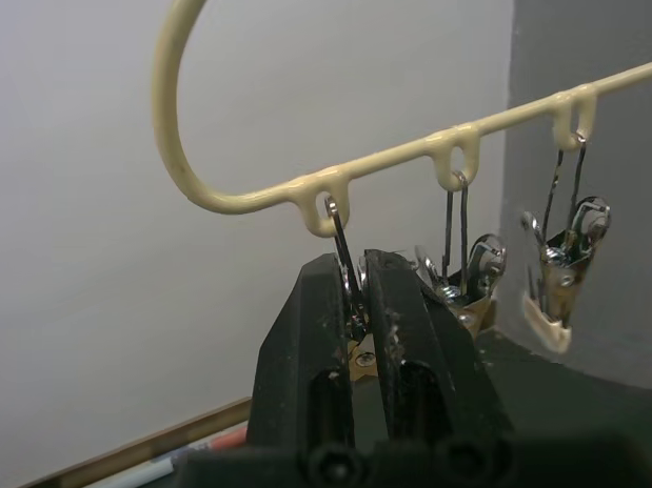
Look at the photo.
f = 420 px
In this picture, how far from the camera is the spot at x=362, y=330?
The spot at x=362, y=330 sits 9 centimetres from the camera.
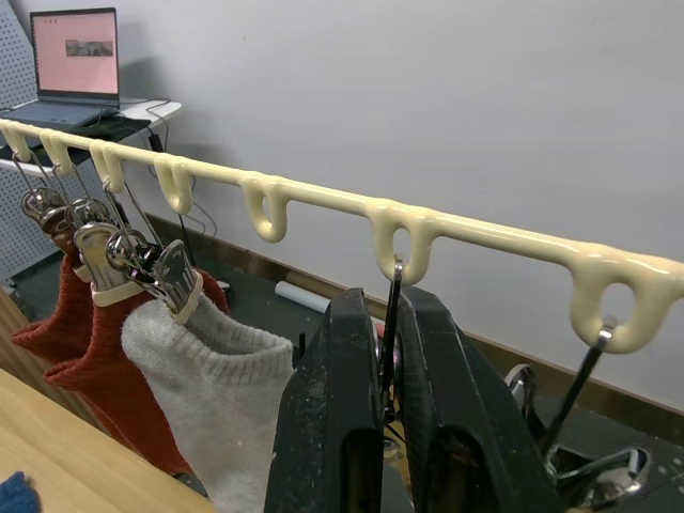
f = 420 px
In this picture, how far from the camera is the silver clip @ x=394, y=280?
The silver clip @ x=394, y=280 sits 10 centimetres from the camera.
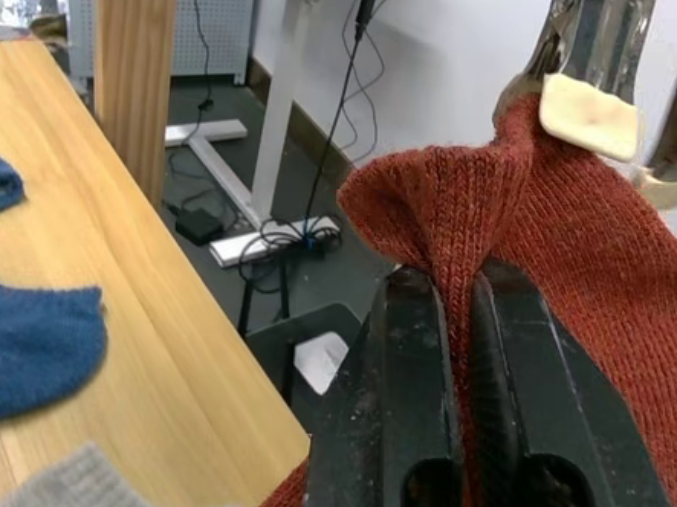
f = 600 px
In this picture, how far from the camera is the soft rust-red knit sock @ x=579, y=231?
The soft rust-red knit sock @ x=579, y=231 sits 11 centimetres from the camera.
